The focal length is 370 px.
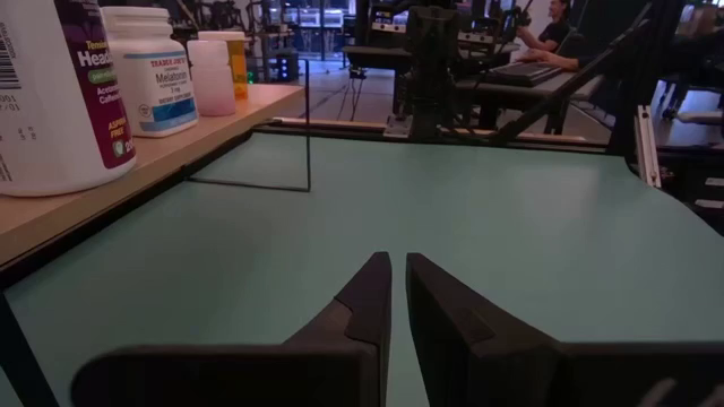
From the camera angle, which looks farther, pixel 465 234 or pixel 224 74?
pixel 465 234

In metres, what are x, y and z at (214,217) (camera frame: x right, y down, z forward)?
(-0.191, 0.014, 0.462)

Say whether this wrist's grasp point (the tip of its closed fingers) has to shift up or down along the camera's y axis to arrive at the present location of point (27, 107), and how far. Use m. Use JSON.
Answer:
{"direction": "up", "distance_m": 0.060}

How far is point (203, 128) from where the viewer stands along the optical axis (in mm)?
297

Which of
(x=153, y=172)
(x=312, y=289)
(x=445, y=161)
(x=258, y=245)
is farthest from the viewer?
(x=445, y=161)

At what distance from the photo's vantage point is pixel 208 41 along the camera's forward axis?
31.8 centimetres

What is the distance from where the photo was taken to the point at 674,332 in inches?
11.89

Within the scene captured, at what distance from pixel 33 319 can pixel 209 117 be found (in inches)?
8.83

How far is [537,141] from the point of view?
29.26 inches

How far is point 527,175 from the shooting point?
0.61 metres

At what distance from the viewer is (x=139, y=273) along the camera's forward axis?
36.2cm

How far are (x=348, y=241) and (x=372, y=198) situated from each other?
0.12 metres

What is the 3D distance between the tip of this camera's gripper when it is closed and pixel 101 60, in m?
0.17

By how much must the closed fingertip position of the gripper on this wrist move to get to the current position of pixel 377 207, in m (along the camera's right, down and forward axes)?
(0.006, -0.018, 0.387)

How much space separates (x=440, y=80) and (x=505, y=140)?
0.594 feet

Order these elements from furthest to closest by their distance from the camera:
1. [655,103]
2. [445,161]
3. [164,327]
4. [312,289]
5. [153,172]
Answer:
[655,103] > [445,161] > [312,289] > [164,327] > [153,172]

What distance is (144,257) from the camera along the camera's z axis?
38.5 centimetres

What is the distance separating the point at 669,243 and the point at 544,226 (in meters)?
0.14

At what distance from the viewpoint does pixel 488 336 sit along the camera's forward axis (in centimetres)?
5.9

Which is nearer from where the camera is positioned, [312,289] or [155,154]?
[155,154]

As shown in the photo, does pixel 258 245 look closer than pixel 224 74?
No

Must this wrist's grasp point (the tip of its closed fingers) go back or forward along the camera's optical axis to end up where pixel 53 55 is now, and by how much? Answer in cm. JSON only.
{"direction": "forward", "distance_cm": 4.2}

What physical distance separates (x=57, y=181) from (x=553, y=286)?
0.39 metres

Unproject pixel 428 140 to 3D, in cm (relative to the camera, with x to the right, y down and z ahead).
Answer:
(12.9, -13.5, 74.7)

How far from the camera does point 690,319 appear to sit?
31.7 cm

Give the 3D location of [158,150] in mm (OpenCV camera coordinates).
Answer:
(-137, -37, 242)

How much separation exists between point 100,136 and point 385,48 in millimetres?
1199
